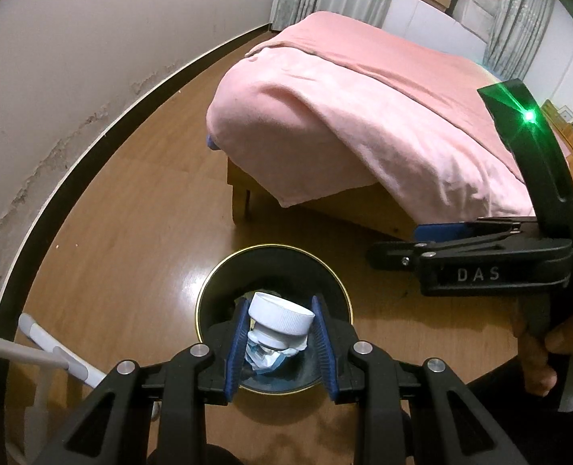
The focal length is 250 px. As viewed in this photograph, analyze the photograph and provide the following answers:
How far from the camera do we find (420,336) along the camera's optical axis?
0.62 m

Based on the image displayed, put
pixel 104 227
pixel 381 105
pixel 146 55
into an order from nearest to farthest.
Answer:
pixel 381 105 < pixel 104 227 < pixel 146 55

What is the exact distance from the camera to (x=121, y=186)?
67.7 cm

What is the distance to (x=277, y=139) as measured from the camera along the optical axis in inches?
12.93

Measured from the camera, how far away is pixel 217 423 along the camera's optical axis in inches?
16.36

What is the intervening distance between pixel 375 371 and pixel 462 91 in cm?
144.5

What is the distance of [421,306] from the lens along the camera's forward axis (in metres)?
0.67

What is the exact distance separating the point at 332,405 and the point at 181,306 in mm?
444

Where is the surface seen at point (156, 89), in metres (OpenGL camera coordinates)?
(-0.576, 0.655, -0.867)

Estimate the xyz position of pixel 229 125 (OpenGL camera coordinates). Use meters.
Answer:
(-0.079, 0.151, -0.318)

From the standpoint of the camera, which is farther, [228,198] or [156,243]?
[228,198]

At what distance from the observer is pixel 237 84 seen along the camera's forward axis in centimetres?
31.1

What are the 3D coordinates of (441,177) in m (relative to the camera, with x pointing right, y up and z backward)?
(0.253, 0.092, -0.338)

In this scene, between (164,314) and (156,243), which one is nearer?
(164,314)

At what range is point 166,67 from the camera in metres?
0.85

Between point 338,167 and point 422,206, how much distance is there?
16.6 cm

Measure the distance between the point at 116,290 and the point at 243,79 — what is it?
564 mm

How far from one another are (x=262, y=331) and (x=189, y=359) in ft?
0.17

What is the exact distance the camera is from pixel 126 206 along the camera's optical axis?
644mm

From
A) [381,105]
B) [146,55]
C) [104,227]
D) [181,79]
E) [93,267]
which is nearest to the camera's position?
[381,105]

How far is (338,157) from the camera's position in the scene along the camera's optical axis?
1.120 ft

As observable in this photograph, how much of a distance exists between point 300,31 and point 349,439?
124.7 centimetres

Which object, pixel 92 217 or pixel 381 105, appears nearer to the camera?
pixel 381 105
